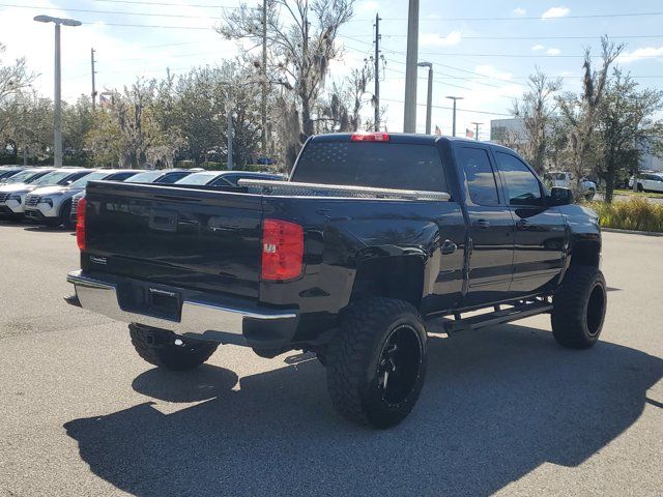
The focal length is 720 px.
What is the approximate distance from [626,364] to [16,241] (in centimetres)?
1262

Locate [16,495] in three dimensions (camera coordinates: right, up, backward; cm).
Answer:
(-156, -123, -359)

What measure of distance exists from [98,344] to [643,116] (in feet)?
92.4

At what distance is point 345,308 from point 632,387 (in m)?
2.77

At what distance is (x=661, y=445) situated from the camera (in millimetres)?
4621

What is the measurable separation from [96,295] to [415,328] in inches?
84.0

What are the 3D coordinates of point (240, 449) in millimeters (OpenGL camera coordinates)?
(-537, -1193, -4281)

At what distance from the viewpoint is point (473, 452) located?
14.3ft

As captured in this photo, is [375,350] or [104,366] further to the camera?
[104,366]

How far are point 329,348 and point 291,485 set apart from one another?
101 centimetres

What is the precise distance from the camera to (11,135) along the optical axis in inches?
1796

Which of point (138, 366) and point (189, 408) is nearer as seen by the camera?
point (189, 408)

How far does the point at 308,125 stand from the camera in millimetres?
21562

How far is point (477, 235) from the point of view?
568 cm

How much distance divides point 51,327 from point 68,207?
39.1 ft

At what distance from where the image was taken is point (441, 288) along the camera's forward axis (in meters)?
5.42

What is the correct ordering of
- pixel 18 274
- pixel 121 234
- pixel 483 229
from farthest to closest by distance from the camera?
pixel 18 274, pixel 483 229, pixel 121 234

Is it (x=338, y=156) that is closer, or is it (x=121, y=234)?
(x=121, y=234)

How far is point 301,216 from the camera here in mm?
4168

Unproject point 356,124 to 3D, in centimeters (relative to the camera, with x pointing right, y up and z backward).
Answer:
(82, 401, -2345)

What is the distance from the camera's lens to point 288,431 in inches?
183

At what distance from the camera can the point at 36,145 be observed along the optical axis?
168 ft

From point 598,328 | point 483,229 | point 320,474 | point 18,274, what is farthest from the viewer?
point 18,274
